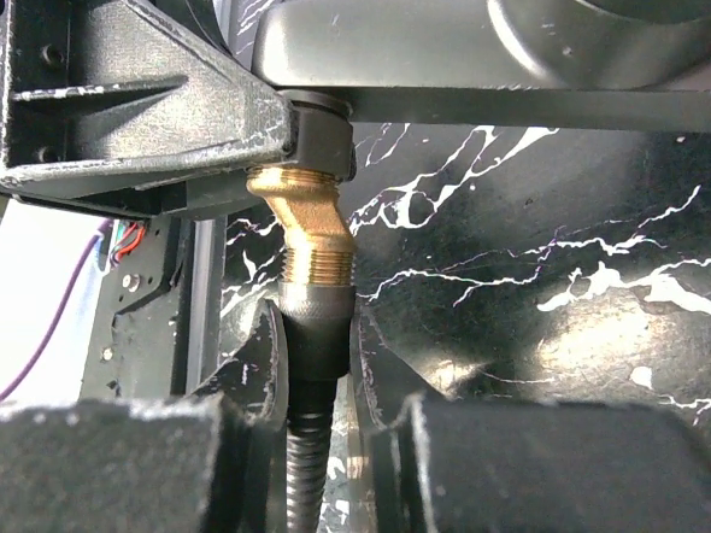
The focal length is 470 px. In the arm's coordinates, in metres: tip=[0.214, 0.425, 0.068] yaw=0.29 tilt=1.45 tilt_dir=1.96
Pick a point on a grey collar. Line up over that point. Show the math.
Grey collar: at (316, 316)
Spot straight below the gripper: (413, 352)
Offset right in the image ≈ 0.015 m (as if seen from straight overhead; perspective puts the point's pixel left of the landing spot)
Offset up in the image ≈ -0.013 m (as if seen from straight overhead; perspective puts the point's pixel above the landing spot)
Image right, in the arm's axes = (cos(yaw), sin(yaw)) = (cos(0.29), sin(0.29)) = (0.958, 0.286)
Image up, in the arm's axes = (-sin(yaw), cos(yaw)) = (-0.286, 0.958)
Move = offset right * image right + offset up * image up = 0.015 * (0.958, 0.286) + (-0.013) * (-0.286, 0.958) = (0.018, -0.008) m
Target = tip + move = (0.214, 0.425) + (0.018, -0.008) = (0.232, 0.417) m
Distance to move = sqrt(0.018^2 + (-0.008)^2) = 0.01970 m
Lined up before moving (within 0.02 m)? 0.01970 < 0.02, so yes
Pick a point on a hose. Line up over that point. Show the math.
Hose: at (305, 485)
Spot straight below the gripper: (413, 352)
Offset right in the image ≈ -0.003 m
Offset up in the image ≈ -0.050 m
Image right, in the arm's axes = (cos(yaw), sin(yaw)) = (cos(0.29), sin(0.29)) = (0.958, 0.286)
Image up, in the arm's axes = (-sin(yaw), cos(yaw)) = (-0.286, 0.958)
Move = offset right * image right + offset up * image up = -0.003 * (0.958, 0.286) + (-0.050) * (-0.286, 0.958) = (0.011, -0.049) m
Target = tip + move = (0.214, 0.425) + (0.011, -0.049) = (0.225, 0.376) m
Distance to move = sqrt(0.011^2 + (-0.049)^2) = 0.050 m
Lined up before moving (within 0.02 m)? 0.050 >= 0.02, so no
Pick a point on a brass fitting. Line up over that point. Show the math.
Brass fitting: at (307, 226)
Spot straight below the gripper: (413, 352)
Offset right in the image ≈ 0.021 m (as if seen from straight overhead; perspective puts the point's pixel left of the landing spot)
Offset up in the image ≈ 0.006 m
Image right, in the arm's axes = (cos(yaw), sin(yaw)) = (cos(0.29), sin(0.29)) = (0.958, 0.286)
Image up, in the arm's axes = (-sin(yaw), cos(yaw)) = (-0.286, 0.958)
Move = offset right * image right + offset up * image up = 0.021 * (0.958, 0.286) + 0.006 * (-0.286, 0.958) = (0.018, 0.012) m
Target = tip + move = (0.214, 0.425) + (0.018, 0.012) = (0.232, 0.437) m
Distance to move = sqrt(0.018^2 + 0.012^2) = 0.022 m
Lined up before moving (within 0.02 m)? 0.022 >= 0.02, so no
